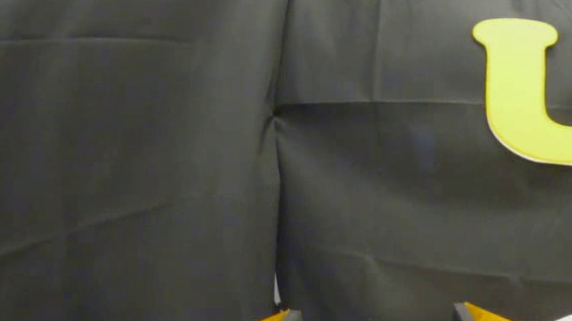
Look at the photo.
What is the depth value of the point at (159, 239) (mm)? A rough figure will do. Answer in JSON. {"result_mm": 704}
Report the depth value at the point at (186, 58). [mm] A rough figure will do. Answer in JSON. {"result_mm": 718}
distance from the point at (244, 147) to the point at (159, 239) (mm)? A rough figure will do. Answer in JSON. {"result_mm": 350}
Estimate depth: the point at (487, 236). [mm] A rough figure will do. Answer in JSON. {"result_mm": 560}
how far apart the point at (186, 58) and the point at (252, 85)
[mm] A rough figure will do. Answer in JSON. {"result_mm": 216}
